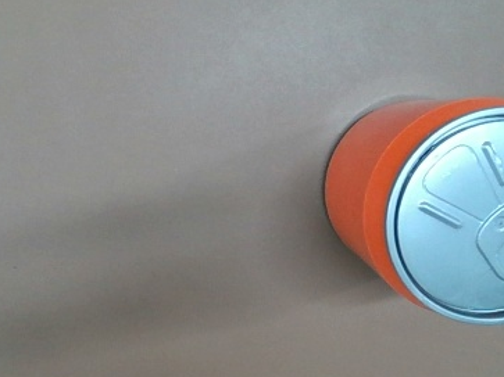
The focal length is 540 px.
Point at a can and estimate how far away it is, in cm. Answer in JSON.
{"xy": [474, 200], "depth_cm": 39.3}
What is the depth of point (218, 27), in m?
0.561
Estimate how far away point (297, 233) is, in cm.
61.1
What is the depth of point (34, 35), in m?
0.567
